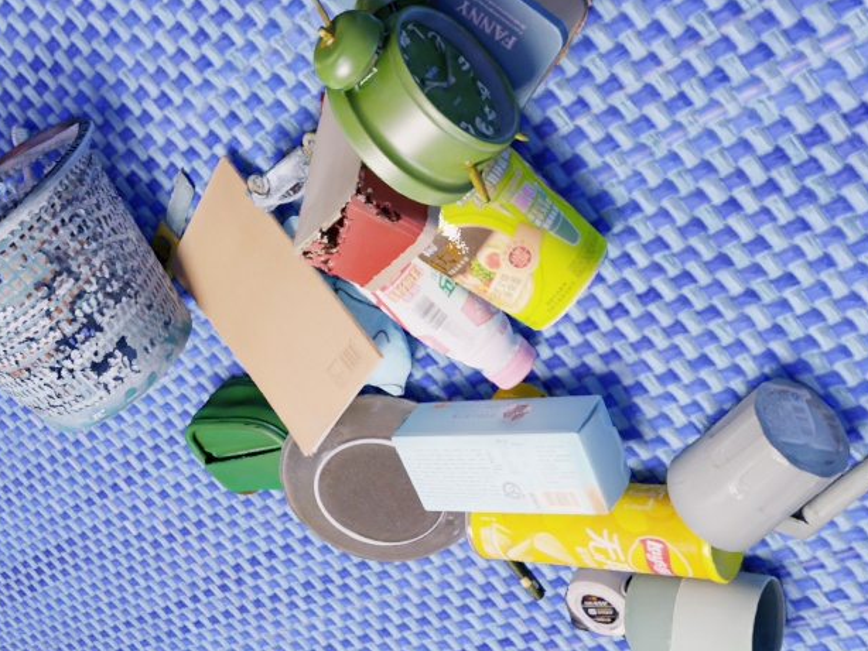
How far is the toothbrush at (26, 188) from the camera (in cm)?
119.6
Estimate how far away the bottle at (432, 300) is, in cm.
96.3
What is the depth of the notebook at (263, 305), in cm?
105.1
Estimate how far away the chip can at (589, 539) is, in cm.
101.4
